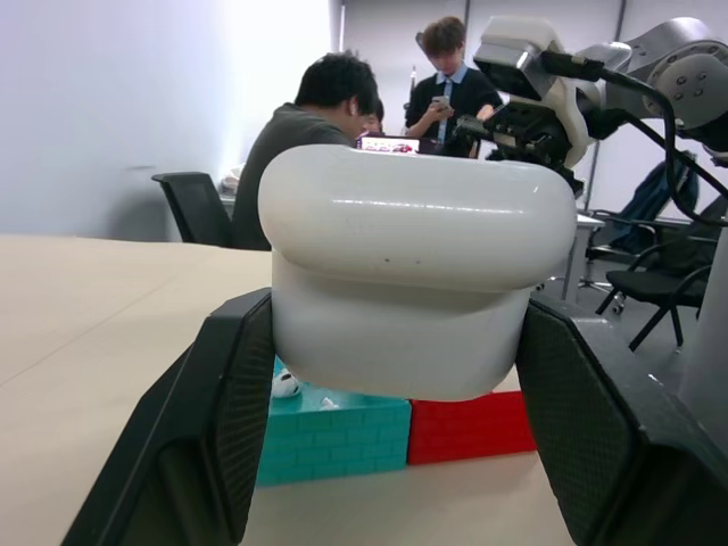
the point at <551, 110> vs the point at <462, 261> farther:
The point at <551, 110>
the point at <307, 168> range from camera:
8.0 cm
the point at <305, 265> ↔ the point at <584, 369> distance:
4.9 cm
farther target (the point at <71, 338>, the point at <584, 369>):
The point at <71, 338>
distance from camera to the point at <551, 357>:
8.0 cm
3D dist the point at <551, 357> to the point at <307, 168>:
5.6 cm
